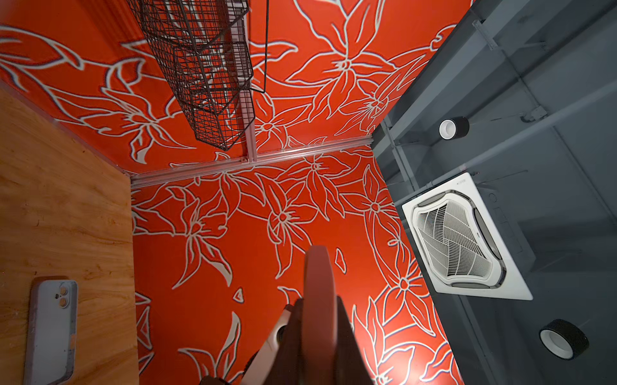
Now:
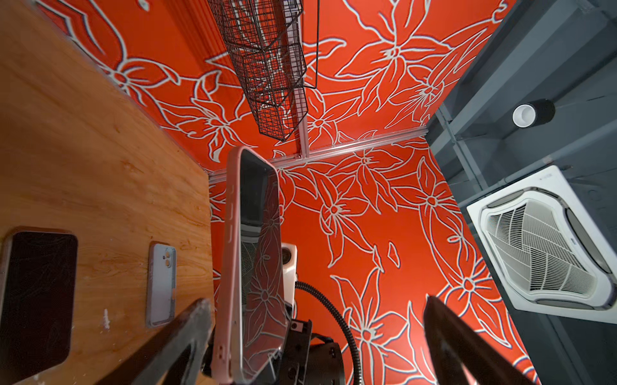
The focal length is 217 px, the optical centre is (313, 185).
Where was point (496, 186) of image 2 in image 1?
[425, 188]
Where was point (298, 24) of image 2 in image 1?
[244, 21]
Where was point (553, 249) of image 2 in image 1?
[464, 241]
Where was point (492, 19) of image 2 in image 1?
[430, 47]
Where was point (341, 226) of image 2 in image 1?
[290, 234]
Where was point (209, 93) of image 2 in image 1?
[129, 84]
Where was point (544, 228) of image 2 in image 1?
[458, 224]
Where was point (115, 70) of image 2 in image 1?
out of view
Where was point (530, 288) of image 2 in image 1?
[447, 274]
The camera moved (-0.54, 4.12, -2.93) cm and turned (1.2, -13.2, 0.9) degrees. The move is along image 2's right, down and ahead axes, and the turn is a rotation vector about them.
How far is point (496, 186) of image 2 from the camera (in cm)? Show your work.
Same point in image 1: (425, 188)
Lens distortion: small
With the camera's turn undone = (425, 188) rotated by (-1.2, 13.2, -0.9) degrees = (498, 191)
Parallax in y = 191 - 186 = 5 px, too small to triangulate
Depth: about 197.5 cm
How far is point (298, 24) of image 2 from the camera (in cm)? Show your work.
Same point in image 1: (244, 21)
Lens distortion: small, but non-square pixels can throw off triangulation
Depth: about 42.9 cm
